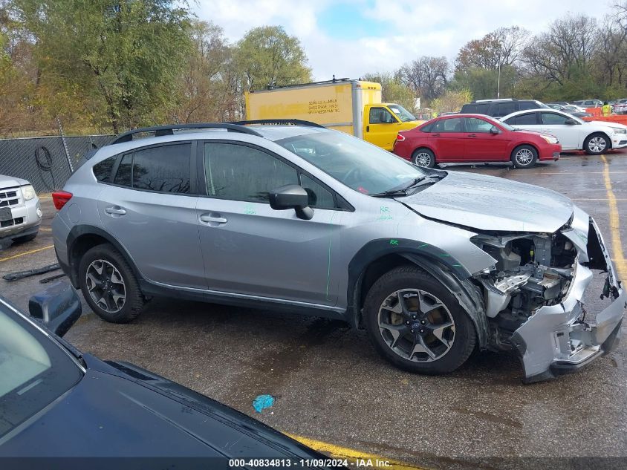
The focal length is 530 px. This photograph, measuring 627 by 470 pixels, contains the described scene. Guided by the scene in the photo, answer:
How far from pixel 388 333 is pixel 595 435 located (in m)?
1.33

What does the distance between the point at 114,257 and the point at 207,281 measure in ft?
3.38

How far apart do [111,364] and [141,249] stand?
2439mm

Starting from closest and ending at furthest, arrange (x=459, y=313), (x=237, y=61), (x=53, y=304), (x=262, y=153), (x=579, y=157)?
1. (x=53, y=304)
2. (x=459, y=313)
3. (x=262, y=153)
4. (x=579, y=157)
5. (x=237, y=61)

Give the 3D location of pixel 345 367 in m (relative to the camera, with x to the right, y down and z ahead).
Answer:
(0.24, 0.96, 3.82)

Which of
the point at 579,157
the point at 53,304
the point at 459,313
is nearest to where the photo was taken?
the point at 53,304

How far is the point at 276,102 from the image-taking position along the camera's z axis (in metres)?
18.3

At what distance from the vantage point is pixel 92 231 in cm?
476

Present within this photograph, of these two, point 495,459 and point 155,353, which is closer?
point 495,459

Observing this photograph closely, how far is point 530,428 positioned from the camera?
2.97m

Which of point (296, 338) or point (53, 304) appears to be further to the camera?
point (296, 338)

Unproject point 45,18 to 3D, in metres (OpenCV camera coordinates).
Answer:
(-9.04, -7.33, 17.74)

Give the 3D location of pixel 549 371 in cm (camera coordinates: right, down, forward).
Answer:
(143, 83, 318)

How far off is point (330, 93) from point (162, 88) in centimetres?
675

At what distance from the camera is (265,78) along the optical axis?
53.5 m

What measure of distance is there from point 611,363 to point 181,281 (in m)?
3.31

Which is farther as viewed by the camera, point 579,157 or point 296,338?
point 579,157

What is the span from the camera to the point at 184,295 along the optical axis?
14.7 feet

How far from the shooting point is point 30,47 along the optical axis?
18991 mm

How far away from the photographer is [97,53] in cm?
1754

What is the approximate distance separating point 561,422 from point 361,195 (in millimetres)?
1883

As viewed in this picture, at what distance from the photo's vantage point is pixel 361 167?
4285 mm

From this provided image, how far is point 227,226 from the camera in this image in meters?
4.08
